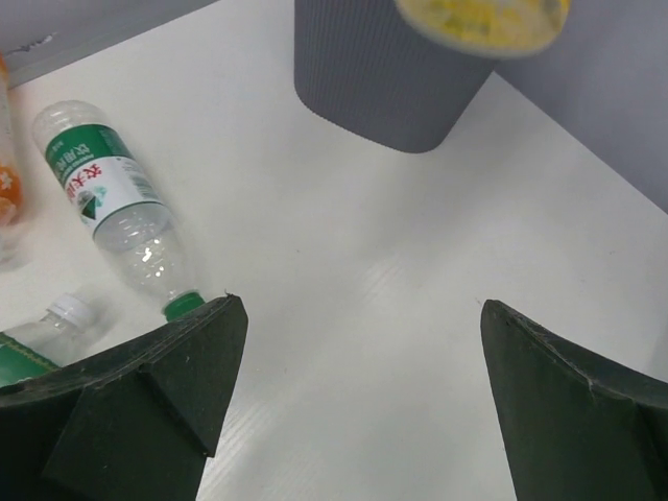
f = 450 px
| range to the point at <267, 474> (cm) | 36.2 |
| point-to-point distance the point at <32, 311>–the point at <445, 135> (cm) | 43.9 |
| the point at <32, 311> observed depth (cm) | 39.1 |
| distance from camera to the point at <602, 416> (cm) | 6.4 |
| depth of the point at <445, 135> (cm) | 52.1 |
